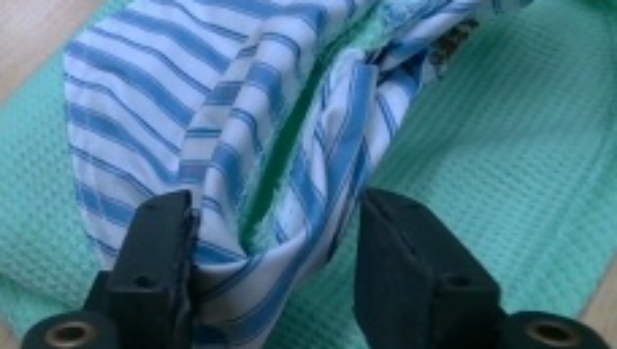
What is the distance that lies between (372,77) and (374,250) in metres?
0.030

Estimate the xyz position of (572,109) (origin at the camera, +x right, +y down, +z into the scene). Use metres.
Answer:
(0.067, -0.017, 0.166)

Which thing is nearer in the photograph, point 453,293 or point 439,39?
point 453,293

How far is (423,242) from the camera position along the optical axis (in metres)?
0.084

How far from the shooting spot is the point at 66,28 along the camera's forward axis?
7.31 inches

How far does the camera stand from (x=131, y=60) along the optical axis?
0.129 metres

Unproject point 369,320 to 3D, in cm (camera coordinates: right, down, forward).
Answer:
(0.9, 2.3, 9.5)

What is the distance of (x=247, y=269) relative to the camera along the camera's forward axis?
0.293ft

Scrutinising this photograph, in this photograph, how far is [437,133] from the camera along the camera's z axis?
16.0 centimetres

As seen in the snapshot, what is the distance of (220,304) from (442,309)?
0.113 feet

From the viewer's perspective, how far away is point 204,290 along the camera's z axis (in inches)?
3.53

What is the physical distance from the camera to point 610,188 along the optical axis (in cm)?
15.3

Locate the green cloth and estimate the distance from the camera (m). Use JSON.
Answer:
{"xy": [534, 125], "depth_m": 0.162}

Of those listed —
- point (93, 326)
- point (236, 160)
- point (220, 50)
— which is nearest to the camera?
point (93, 326)

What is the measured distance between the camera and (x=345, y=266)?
120mm

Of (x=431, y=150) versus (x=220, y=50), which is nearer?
(x=220, y=50)

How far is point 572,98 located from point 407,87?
8.1cm
